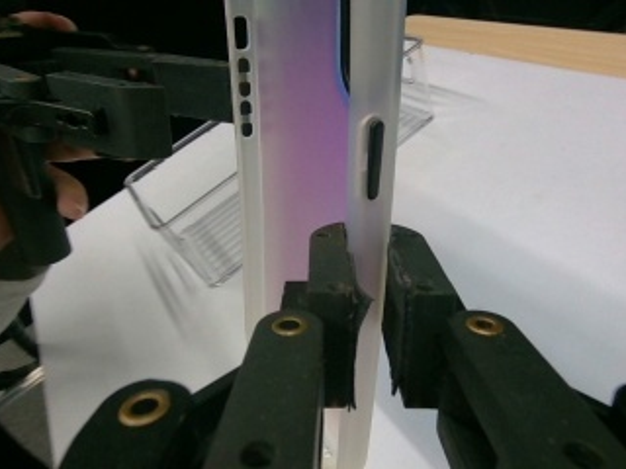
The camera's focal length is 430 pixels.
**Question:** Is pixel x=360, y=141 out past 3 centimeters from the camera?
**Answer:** yes

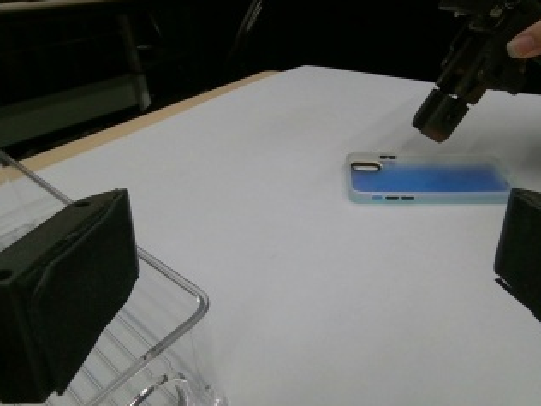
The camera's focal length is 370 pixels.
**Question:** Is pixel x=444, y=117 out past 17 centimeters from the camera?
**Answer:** yes

